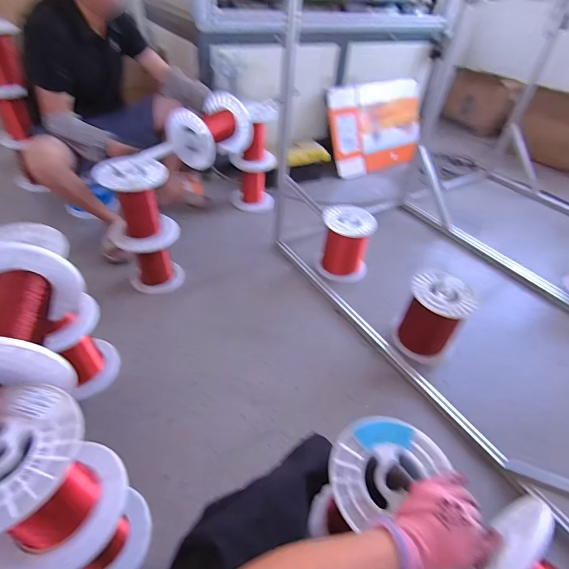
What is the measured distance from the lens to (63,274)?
66.9 centimetres

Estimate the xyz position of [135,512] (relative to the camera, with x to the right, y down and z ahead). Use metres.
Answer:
(-0.329, 0.504, 0.766)

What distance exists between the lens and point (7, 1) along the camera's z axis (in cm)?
143.7

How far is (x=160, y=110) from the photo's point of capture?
4.611 ft

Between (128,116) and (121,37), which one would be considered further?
(128,116)

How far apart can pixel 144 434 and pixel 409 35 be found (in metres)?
2.31

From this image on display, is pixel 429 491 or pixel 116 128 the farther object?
pixel 116 128

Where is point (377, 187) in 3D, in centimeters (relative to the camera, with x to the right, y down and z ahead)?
(53.0, -55.2, 197.3)

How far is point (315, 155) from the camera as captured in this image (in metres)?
1.95

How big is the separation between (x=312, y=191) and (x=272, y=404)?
4.605 feet

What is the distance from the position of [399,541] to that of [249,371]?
2.338 ft

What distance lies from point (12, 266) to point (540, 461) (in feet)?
5.46

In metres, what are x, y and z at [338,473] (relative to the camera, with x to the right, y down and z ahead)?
(0.074, 0.259, 0.475)

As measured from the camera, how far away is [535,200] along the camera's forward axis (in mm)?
2064

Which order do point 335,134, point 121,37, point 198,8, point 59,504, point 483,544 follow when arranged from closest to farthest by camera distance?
point 483,544 < point 59,504 < point 121,37 < point 198,8 < point 335,134

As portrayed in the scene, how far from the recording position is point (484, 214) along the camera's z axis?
2323 millimetres

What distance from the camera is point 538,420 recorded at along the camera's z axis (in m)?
1.32

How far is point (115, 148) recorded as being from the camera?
49.18 inches

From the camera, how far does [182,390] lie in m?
1.00

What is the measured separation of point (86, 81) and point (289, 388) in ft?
4.15

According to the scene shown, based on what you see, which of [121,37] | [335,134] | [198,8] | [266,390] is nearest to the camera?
[266,390]

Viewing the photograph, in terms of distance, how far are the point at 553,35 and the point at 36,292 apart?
2.46 metres

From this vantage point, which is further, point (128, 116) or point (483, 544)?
point (128, 116)
